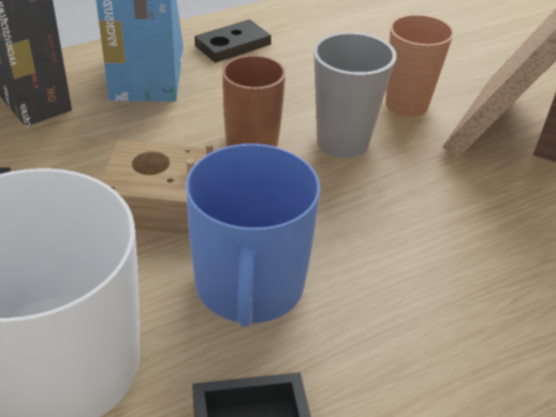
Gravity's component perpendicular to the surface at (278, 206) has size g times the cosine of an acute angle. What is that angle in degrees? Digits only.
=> 88
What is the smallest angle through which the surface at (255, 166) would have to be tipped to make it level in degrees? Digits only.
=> 89
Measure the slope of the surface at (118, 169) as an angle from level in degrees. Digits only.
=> 0
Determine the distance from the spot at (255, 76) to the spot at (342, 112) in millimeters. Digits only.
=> 99
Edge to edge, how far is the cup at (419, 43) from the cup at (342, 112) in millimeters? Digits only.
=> 35
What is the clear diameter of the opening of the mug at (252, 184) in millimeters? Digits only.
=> 94
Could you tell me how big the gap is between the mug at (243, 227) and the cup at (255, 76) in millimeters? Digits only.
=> 116
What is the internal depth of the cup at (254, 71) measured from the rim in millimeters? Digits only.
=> 77
